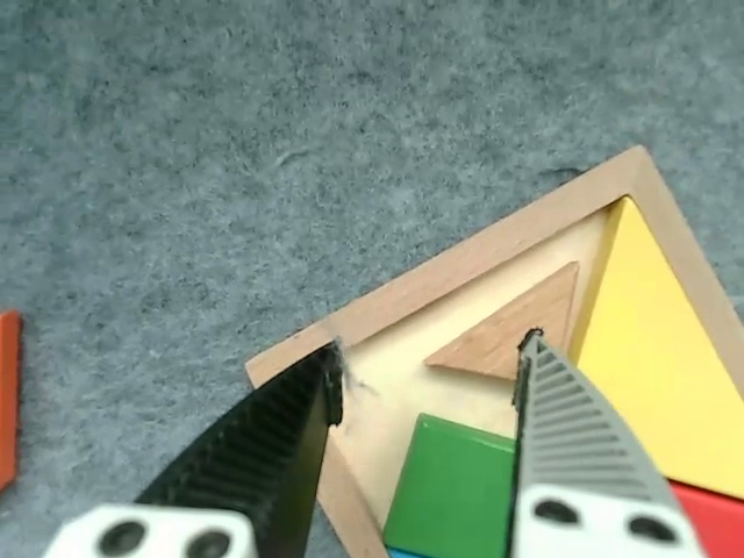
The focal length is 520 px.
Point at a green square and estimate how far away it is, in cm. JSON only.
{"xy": [453, 493], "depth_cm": 13.9}
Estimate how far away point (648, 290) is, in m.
0.14
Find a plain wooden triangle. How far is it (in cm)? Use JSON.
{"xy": [484, 349], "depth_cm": 14.3}
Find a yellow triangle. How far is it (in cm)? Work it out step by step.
Position in the image: (642, 343)
Opposite edges: (595, 267), (718, 491)
Size in pixels = sqrt((718 - 595)^2 + (491 - 267)^2) = 256 px
Real size: about 6.8 cm
Depth = focal length * real size / size in pixels = 520 * 6.8 / 256 = 13.8 cm
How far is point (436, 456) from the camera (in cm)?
13.9
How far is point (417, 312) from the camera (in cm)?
14.7
